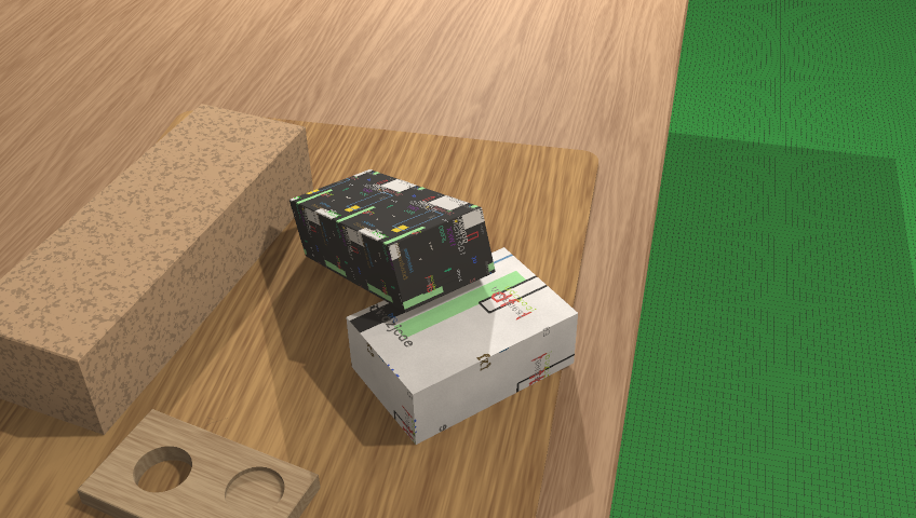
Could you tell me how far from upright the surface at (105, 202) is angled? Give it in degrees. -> Approximately 90 deg
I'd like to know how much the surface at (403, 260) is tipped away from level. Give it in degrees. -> Approximately 69 deg
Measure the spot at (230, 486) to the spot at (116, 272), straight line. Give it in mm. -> Approximately 139 millimeters
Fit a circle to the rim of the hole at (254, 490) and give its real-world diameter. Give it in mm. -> Approximately 29 millimeters
